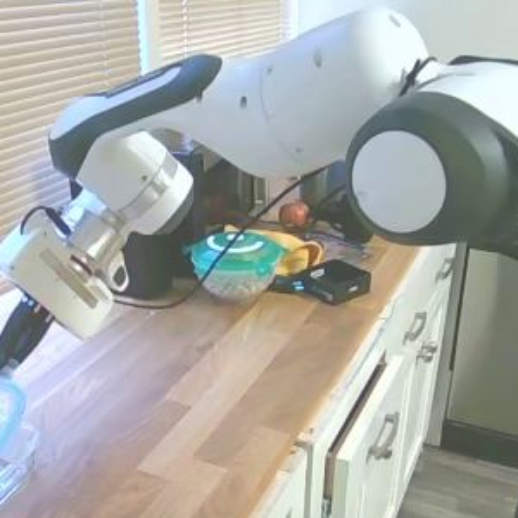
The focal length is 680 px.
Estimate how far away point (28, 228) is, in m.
0.778
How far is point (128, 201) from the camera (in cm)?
76.0
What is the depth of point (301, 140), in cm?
57.9
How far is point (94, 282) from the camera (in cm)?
87.4
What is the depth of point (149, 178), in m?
0.752
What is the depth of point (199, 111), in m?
0.614
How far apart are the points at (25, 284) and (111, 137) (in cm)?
20.3
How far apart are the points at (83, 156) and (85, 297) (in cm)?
21.3
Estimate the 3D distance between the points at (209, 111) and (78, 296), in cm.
33.8
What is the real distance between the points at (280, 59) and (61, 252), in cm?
35.5
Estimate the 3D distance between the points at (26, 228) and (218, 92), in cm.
28.8
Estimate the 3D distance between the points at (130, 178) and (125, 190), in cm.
1.5
